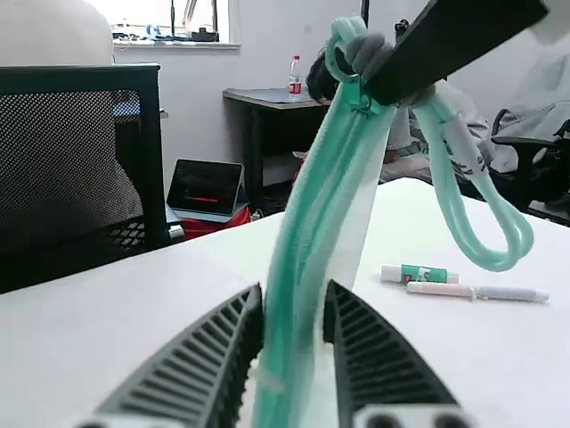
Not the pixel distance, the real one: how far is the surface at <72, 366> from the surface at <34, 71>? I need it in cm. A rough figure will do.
About 39 cm
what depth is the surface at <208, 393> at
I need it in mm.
About 89 mm
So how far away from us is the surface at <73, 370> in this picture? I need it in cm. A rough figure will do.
About 29 cm
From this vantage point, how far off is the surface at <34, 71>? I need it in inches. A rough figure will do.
About 20 in
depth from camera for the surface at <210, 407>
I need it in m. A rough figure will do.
About 0.09 m
